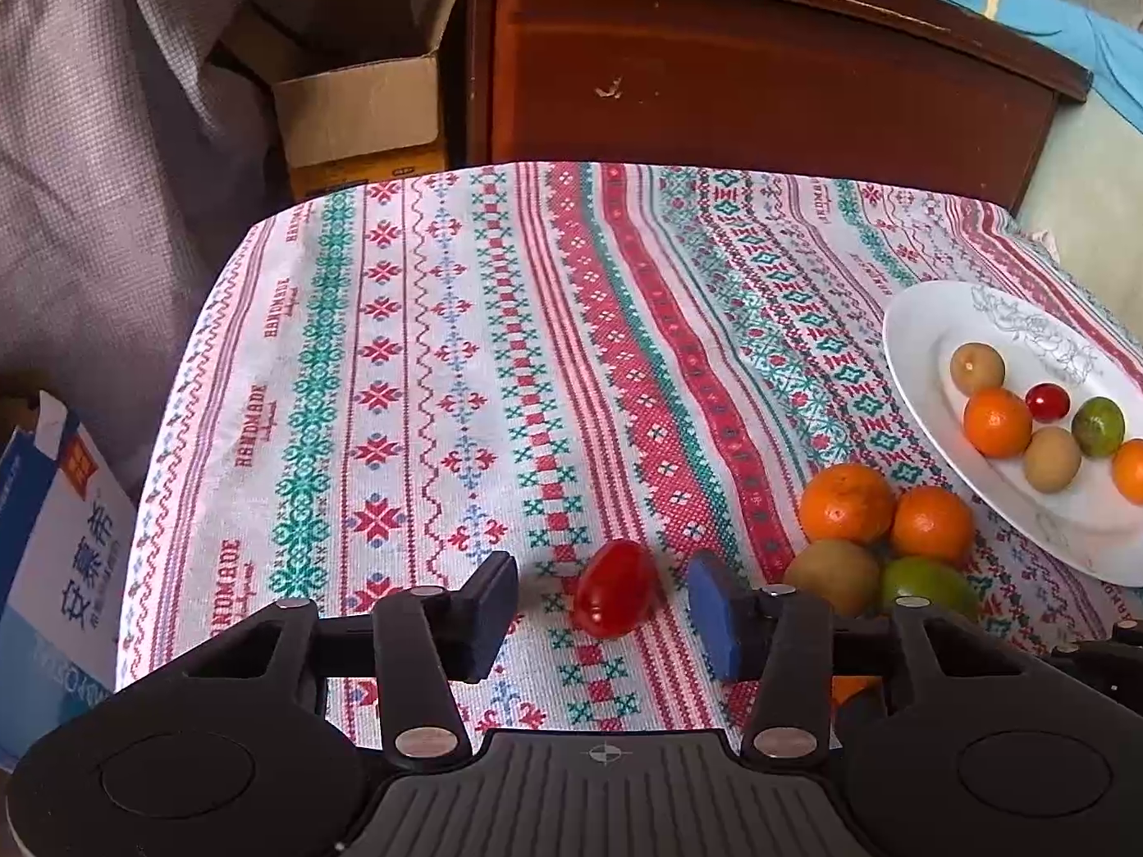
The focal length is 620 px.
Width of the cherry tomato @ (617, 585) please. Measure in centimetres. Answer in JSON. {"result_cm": 2.2}
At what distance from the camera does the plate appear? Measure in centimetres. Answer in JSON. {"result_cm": 20.4}
